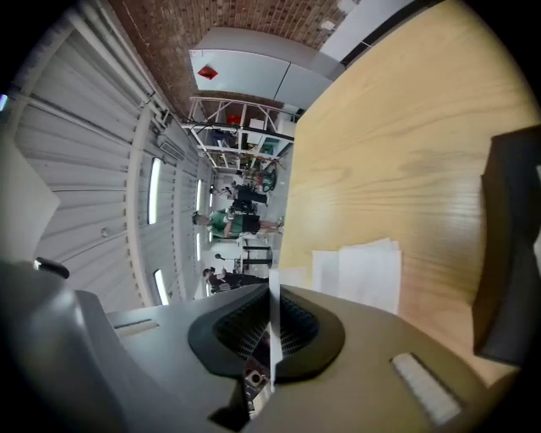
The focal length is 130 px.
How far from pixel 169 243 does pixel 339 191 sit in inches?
173.17

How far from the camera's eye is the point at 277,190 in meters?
3.06

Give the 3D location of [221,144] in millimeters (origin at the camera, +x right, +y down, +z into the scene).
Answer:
(-1069, -1646, 2396)

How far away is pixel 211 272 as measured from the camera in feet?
7.62

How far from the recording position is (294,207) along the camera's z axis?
1.267 ft

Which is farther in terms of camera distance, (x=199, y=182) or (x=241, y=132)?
(x=199, y=182)

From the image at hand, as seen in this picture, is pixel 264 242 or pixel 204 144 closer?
pixel 204 144

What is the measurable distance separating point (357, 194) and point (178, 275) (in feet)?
17.20

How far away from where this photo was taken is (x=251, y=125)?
6.491 feet

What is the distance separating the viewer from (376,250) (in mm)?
137

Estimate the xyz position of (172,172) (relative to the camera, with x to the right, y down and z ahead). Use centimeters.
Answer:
(-280.3, -140.2, 300.1)

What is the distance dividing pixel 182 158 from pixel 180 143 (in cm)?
48.0

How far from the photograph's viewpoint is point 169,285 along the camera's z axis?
3027 mm

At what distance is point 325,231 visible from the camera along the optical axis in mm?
243

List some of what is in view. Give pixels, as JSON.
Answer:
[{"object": "tissue", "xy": [274, 338]}]

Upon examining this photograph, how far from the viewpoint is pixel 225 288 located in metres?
2.38

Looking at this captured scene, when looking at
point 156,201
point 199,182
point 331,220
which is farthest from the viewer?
point 199,182

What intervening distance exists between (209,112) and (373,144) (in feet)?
10.49
